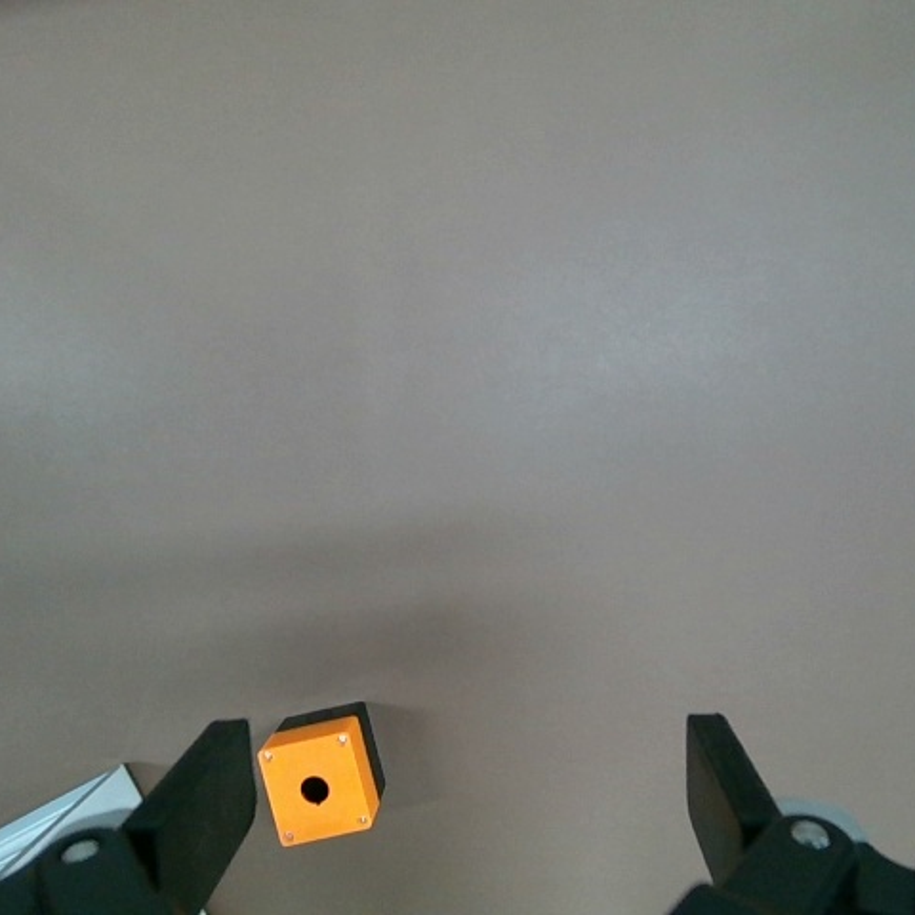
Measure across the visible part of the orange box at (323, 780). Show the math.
Actual size ≈ 9.5 cm
Edges: (307, 714), (337, 834)
Apparent size = √((337 - 307)² + (834 - 714)²) = 124 px
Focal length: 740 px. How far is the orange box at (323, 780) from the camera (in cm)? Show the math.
Distance from the camera = focal length · actual size / apparent size = 740 · 9.5 / 124 = 56.7 cm
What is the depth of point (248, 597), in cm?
61.0
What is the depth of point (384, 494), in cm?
60.4
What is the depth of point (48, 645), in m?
0.613
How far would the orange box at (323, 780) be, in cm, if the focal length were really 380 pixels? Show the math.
Distance from the camera = focal length · actual size / apparent size = 380 · 9.5 / 124 = 29.1 cm
